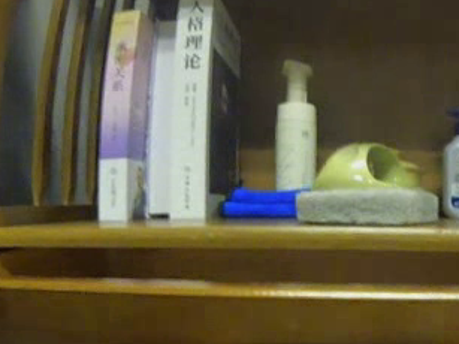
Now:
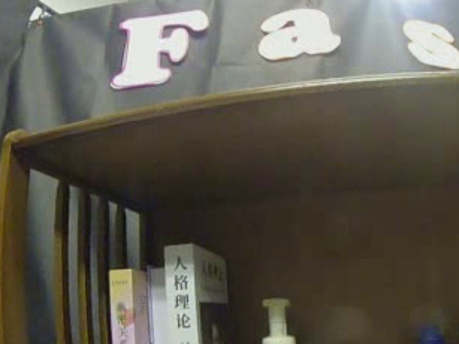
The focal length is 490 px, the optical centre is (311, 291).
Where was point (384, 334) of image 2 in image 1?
[412, 135]
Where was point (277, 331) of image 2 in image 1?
[296, 98]
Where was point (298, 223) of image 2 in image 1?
[324, 15]
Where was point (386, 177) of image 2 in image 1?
out of view
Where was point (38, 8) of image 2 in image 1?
out of view
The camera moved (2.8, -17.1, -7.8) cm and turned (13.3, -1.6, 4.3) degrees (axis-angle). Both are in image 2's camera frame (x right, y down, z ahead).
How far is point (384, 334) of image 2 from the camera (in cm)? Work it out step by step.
Match in image 1: (412, 135)
Lens distortion: too large to triangulate
Depth: about 69.4 cm
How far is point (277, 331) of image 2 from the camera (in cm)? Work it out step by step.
Match in image 1: (296, 98)
Lens distortion: too large to triangulate
Depth: about 61.5 cm
